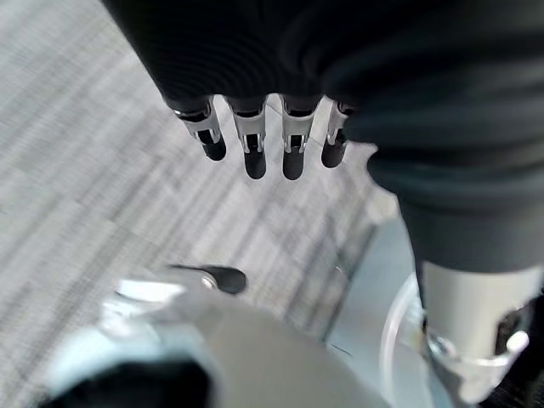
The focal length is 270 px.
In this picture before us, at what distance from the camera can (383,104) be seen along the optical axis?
0.186 ft

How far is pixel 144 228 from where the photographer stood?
543 mm

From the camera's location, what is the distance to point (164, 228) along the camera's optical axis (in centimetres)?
55.3

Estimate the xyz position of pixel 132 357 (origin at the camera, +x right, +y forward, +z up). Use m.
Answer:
(-0.112, 0.205, -0.106)

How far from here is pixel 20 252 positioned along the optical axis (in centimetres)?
47.3

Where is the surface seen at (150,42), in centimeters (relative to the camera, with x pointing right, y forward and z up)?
(-3.4, 7.1, 4.7)

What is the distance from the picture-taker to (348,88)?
0.199ft

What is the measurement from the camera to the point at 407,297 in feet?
1.619

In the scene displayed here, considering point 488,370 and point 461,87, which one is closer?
point 461,87

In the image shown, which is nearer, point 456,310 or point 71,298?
point 456,310

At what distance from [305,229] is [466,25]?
0.621 metres

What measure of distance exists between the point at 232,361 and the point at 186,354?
0.123 ft

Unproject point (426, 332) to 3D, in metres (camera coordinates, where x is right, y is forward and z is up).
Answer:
(0.050, 0.090, -0.039)

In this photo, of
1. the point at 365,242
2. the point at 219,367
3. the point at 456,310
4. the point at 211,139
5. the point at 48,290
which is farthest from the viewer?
the point at 365,242

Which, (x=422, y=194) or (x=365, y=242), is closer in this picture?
(x=422, y=194)

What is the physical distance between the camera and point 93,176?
0.522m

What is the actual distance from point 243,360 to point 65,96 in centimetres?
61.5

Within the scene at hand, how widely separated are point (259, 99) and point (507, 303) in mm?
98

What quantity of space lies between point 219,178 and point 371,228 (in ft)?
1.360

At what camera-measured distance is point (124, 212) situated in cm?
53.3

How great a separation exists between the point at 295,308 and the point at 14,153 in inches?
25.09

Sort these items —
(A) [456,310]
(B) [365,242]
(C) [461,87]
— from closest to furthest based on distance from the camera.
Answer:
(C) [461,87] → (A) [456,310] → (B) [365,242]

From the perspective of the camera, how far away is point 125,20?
0.066 m
